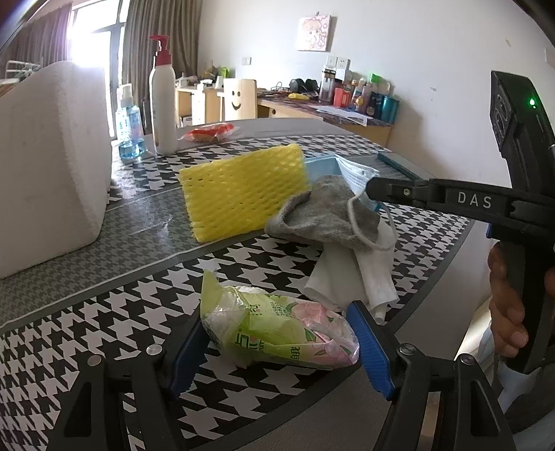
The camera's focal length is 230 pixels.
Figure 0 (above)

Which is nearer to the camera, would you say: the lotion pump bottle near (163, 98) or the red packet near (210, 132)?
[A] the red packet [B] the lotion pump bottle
[B]
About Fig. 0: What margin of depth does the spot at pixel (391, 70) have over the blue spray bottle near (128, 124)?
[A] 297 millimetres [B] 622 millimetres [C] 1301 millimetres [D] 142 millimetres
[B]
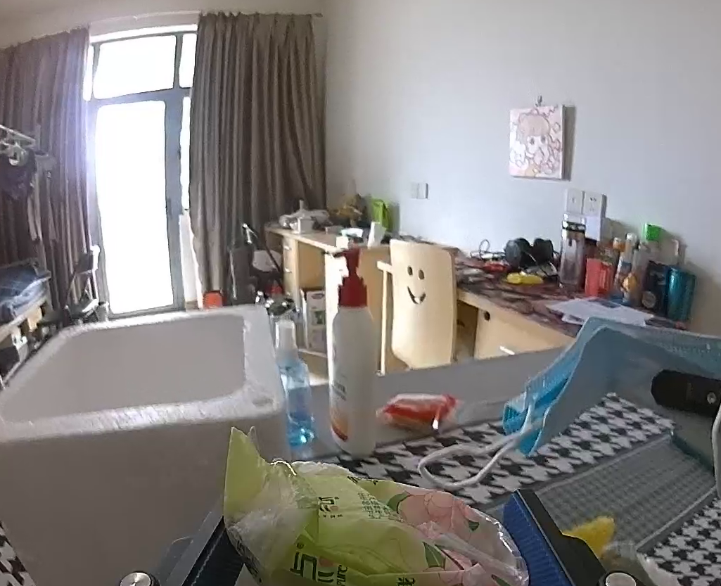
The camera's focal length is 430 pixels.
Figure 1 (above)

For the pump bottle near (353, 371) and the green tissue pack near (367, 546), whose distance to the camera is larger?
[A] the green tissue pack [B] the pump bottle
[B]
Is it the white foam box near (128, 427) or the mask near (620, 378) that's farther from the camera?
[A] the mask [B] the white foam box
[A]
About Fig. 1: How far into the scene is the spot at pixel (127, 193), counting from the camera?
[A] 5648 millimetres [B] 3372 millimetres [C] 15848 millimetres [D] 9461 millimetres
[B]
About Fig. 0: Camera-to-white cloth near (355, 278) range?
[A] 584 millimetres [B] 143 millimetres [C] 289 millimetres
[B]
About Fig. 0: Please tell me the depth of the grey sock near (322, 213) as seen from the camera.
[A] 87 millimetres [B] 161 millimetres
[B]
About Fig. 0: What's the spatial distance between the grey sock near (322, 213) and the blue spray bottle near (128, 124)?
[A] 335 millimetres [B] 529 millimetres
[A]
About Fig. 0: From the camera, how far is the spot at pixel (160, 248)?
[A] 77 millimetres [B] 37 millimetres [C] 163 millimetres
[C]
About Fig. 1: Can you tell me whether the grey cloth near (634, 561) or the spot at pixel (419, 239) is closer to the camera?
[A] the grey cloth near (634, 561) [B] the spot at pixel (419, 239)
[A]
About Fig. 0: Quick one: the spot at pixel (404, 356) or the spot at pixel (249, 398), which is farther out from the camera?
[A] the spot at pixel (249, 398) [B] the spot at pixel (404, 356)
[A]
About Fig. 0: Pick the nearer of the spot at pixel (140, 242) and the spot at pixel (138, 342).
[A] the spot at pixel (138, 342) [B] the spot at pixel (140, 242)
[A]
